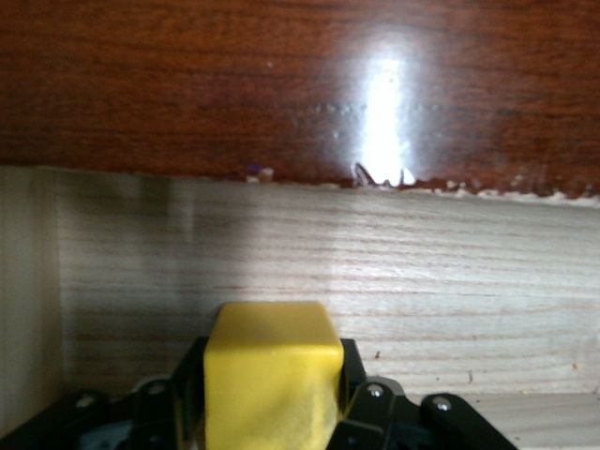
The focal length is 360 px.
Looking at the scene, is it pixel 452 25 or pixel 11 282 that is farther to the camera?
pixel 11 282

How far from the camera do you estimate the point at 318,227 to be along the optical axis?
0.567 feet

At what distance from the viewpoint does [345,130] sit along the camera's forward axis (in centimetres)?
8.2

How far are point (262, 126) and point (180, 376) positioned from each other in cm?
9.3

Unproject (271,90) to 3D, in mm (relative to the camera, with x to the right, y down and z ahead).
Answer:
(-7, -30, 80)

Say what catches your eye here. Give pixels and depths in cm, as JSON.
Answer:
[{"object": "yellow block", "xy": [273, 370], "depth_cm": 12.7}, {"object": "pale drawer floor", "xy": [394, 272], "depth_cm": 18.0}]

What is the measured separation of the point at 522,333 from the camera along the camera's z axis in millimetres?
194

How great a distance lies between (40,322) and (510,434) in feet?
0.706

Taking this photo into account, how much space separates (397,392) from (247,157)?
3.43 inches

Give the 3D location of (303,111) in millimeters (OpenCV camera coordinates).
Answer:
(0, -26, 81)

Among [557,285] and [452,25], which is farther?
[557,285]

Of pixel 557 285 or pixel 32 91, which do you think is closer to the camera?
pixel 32 91

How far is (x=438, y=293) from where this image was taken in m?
0.185

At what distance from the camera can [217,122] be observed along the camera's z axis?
0.079 m

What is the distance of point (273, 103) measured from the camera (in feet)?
0.263

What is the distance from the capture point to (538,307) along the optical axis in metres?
0.193

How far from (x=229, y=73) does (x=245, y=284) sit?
112mm

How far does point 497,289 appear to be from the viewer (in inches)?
7.43
